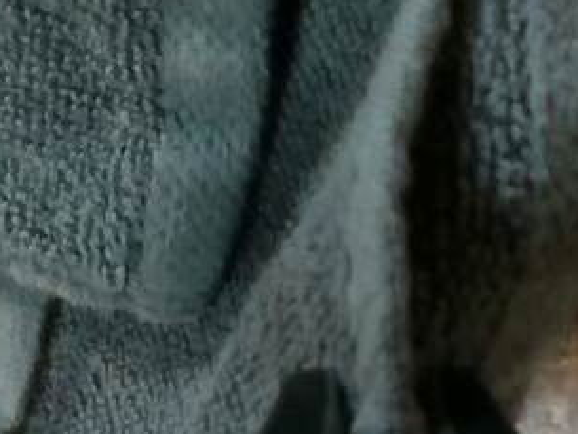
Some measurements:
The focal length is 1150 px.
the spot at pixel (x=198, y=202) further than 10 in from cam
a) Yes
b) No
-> b
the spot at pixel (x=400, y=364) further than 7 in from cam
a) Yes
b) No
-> b
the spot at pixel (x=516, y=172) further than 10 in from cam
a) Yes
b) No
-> b
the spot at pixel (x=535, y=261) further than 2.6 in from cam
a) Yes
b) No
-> a
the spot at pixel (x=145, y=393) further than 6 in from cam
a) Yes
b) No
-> a
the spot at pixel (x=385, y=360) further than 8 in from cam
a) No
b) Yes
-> a
